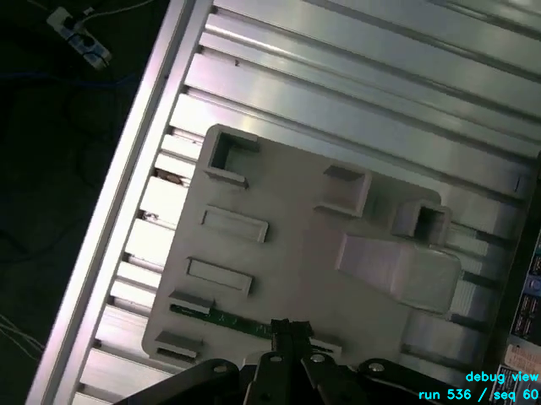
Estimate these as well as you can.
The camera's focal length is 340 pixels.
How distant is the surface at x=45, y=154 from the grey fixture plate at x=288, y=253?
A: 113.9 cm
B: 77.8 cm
A
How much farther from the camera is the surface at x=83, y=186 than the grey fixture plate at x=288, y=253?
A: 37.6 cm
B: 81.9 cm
B
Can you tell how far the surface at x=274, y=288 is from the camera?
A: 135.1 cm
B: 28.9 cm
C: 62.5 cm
B
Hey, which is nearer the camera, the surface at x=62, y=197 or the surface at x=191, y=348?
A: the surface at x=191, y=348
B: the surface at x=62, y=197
A
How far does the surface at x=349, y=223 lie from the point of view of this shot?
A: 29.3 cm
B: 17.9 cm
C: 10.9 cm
A
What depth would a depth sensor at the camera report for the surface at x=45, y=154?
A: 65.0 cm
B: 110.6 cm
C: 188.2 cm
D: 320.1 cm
B
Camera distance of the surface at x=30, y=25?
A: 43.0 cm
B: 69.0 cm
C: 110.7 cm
C
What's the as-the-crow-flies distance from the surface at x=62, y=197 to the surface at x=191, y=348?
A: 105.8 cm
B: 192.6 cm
A
